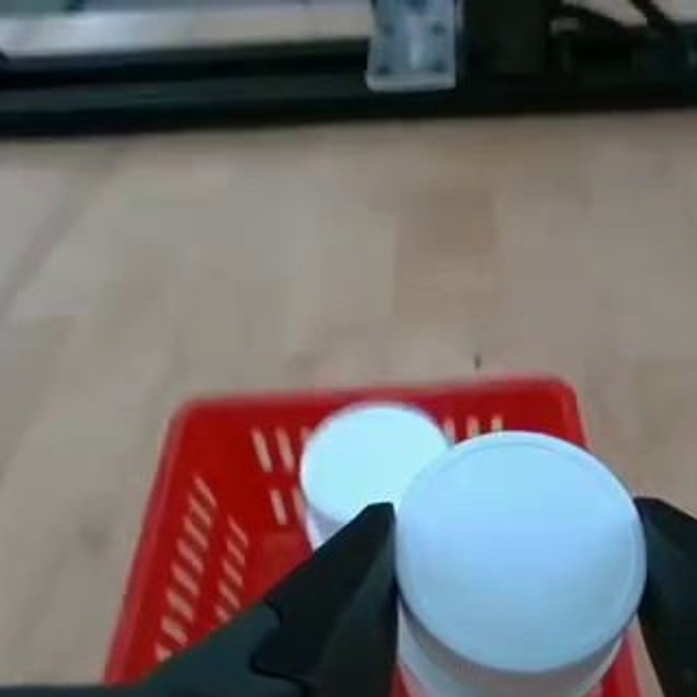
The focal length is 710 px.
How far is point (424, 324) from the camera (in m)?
0.27
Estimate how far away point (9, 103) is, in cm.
37.5
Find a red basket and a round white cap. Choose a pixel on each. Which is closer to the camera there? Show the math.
Red basket: at (221, 545), depth ~ 19.5 cm
Round white cap: at (516, 538), depth ~ 9.6 cm
Compare the depths: 9.6 < 19.5
Closer: round white cap
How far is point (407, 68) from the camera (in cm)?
37.7
